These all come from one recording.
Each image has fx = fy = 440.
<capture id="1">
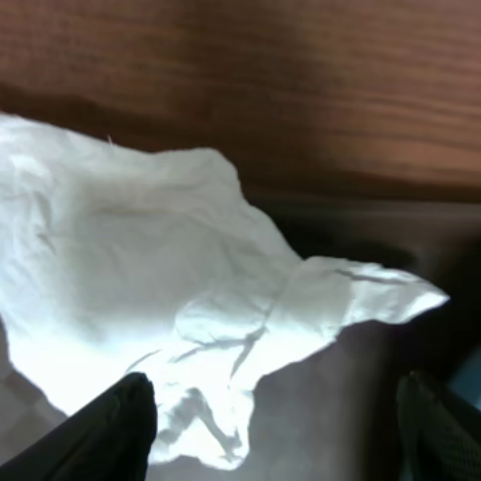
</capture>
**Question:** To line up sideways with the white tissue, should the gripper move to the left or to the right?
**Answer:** Left

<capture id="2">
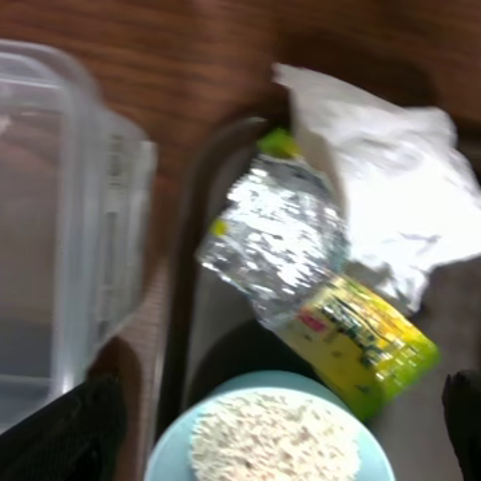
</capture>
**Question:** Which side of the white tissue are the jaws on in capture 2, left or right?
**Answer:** Left

